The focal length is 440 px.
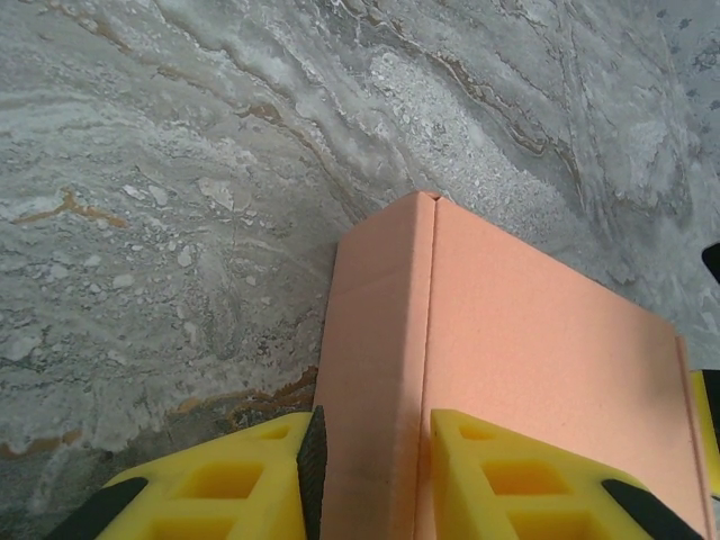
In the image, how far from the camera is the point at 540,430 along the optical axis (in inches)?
4.66

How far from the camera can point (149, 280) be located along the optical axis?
4.15 inches

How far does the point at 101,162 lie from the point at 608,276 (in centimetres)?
26.7

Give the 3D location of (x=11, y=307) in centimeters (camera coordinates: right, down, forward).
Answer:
(-7.1, 0.7, 8.8)

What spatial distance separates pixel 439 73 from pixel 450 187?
5.9 cm

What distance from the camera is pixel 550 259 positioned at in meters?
0.140

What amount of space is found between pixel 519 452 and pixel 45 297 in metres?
0.097

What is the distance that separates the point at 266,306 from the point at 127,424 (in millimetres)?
43

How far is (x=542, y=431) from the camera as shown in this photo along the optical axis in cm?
11.9

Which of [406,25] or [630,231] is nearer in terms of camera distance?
[406,25]

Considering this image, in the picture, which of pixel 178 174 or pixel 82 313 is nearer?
pixel 82 313

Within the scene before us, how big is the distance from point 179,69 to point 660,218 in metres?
0.374

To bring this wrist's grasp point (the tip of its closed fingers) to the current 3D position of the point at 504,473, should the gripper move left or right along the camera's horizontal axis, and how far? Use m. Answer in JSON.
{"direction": "right", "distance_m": 0.021}

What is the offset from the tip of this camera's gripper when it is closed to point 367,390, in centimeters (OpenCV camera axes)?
(-0.1, -0.7, 1.0)

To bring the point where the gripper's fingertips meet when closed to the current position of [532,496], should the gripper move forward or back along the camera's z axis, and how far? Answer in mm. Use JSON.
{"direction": "back", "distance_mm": 34}

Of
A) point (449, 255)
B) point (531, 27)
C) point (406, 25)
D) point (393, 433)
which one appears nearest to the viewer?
point (393, 433)

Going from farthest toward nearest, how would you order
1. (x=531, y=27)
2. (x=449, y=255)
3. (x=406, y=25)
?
(x=531, y=27)
(x=406, y=25)
(x=449, y=255)

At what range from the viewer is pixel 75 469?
0.088 metres

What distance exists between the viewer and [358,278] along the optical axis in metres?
0.123

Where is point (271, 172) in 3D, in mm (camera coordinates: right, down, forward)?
(-29, -30, 135)

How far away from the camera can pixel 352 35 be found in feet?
0.571

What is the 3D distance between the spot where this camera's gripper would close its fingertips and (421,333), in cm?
2.5

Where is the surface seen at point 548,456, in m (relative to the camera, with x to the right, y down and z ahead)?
(0.029, 0.029, 0.069)

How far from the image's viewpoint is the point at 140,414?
0.320 ft

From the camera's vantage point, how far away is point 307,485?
78mm

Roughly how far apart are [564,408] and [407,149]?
4.34 inches

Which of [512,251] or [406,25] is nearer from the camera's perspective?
[512,251]
